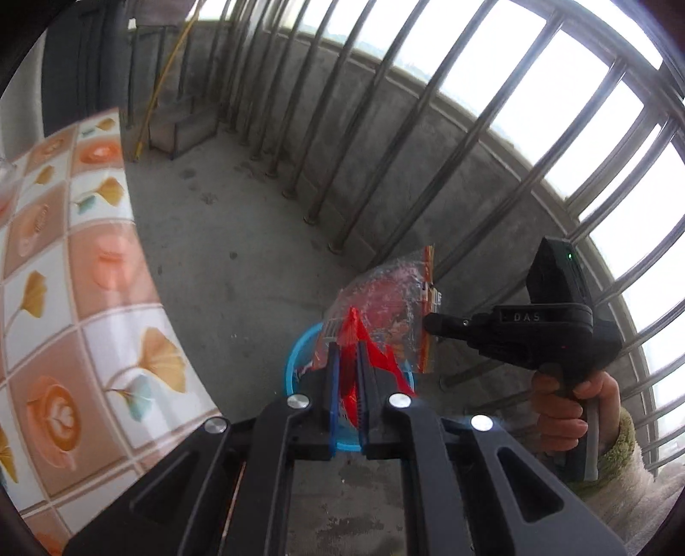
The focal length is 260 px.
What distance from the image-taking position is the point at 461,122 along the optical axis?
535 mm

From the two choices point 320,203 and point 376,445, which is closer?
point 376,445

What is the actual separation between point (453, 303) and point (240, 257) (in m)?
0.681

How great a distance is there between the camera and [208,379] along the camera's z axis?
532 millimetres

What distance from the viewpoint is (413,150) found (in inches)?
26.51

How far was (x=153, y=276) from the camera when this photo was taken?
59.3 cm

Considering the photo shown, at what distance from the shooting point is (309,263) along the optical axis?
83.0cm

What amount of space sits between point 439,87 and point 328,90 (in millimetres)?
349

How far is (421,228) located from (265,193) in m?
0.588

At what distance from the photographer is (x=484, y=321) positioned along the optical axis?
0.538 ft

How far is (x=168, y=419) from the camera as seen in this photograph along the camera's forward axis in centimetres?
12.1

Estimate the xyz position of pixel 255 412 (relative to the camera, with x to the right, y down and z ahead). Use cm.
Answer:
(-20.3, 29.1, 53.8)

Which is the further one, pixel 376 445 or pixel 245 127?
pixel 245 127

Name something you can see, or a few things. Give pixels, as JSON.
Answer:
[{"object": "red wrapper", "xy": [352, 338]}]

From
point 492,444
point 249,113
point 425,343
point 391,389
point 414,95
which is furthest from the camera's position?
point 249,113

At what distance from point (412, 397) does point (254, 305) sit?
659 mm

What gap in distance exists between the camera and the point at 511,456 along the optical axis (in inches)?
1.96

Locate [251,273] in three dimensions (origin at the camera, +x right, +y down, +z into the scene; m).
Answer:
(-0.266, -0.041, 0.730)
